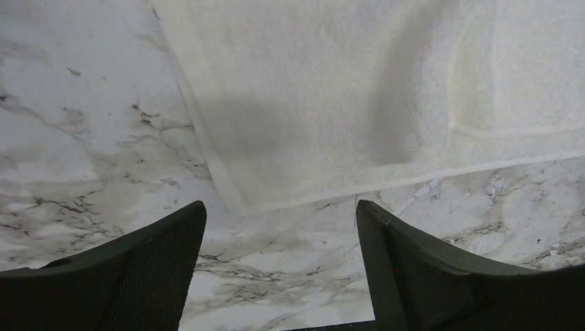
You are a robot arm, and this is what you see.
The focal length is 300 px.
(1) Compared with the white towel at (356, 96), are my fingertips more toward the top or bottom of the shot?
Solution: bottom
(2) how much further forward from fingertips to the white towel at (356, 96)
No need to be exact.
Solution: 8 centimetres
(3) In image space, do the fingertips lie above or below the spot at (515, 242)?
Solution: above
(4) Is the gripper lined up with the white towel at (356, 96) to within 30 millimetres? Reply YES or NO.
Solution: NO
